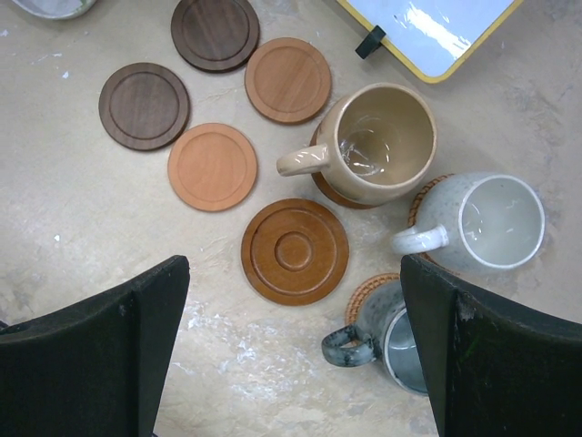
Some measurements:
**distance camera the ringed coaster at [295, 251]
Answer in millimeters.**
I'd say 367 mm.

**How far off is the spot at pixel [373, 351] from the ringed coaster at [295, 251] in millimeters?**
Somewhere around 124 mm.

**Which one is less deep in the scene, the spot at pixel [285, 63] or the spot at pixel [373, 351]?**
Closer: the spot at pixel [373, 351]

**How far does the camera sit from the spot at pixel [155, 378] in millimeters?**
That's 115 mm.

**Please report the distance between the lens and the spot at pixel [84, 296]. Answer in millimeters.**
About 358 mm.

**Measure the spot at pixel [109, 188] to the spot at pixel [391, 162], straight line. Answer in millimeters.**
It's about 286 mm.

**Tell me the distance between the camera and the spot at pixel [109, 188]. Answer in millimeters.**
The spot at pixel [109, 188] sits about 360 mm away.

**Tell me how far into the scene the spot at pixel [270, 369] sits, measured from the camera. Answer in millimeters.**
371 mm or so.

